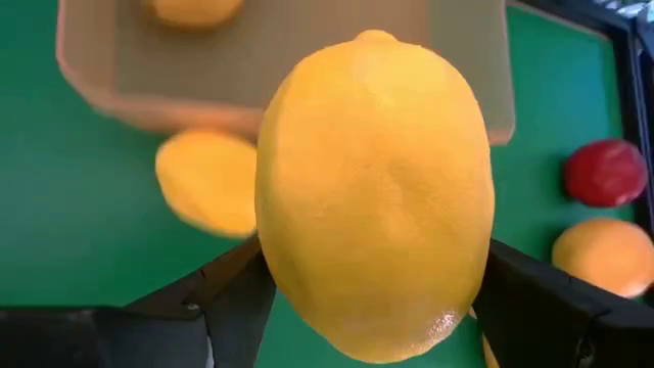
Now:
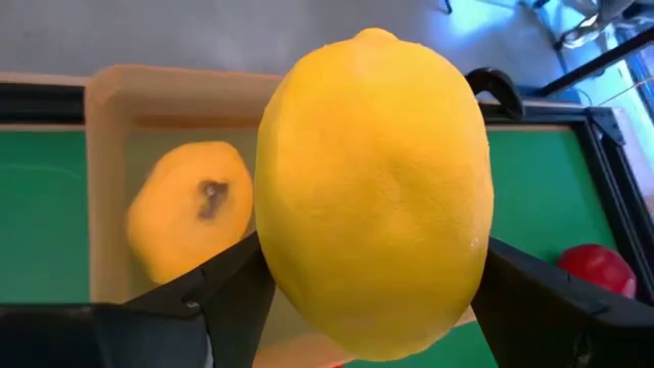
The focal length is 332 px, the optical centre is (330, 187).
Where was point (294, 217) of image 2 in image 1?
moved
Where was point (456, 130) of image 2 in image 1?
moved
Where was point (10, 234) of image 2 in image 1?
out of view
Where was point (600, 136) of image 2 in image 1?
[639, 53]
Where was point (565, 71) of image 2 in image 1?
hidden
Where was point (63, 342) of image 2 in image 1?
on the gripper
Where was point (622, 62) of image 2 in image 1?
out of view
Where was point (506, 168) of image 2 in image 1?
[534, 54]
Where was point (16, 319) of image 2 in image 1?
on the gripper
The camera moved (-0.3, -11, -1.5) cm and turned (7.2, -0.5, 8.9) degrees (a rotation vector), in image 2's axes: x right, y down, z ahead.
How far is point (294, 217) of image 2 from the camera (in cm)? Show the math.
Match in image 1: it moved, so can't triangulate
Depth ≈ 7.5 cm
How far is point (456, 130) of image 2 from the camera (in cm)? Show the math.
Match in image 1: it moved, so can't triangulate
Depth ≈ 7.5 cm
